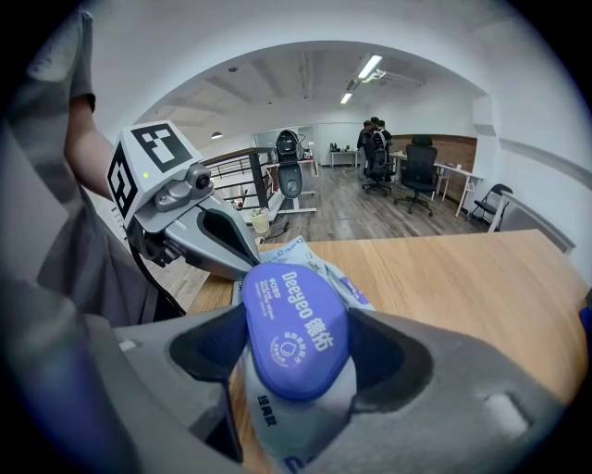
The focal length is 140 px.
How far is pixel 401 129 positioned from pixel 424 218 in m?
3.600

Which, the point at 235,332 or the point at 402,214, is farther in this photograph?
the point at 402,214

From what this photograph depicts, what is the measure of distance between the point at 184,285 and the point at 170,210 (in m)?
1.655

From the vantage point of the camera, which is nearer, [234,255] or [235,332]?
[235,332]

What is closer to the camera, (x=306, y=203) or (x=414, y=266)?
(x=414, y=266)

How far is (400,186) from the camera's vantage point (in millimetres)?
2940

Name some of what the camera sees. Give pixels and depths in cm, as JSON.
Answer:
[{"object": "blue lid", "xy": [297, 329], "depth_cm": 7.9}]

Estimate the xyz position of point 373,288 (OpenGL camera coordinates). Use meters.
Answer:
(0.079, -0.053, -0.131)

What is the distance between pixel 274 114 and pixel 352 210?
572.3 centimetres

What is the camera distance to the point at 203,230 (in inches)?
5.10

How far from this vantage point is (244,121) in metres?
4.770

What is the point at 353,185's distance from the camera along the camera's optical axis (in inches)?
124.90

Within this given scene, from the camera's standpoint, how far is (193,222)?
4.96 inches

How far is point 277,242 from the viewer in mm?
1566

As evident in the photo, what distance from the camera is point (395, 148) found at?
360.5 cm

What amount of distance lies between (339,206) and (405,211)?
1.078m

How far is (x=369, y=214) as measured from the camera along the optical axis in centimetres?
186.9

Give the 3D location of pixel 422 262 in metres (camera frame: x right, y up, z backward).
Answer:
(0.162, -0.033, -0.146)
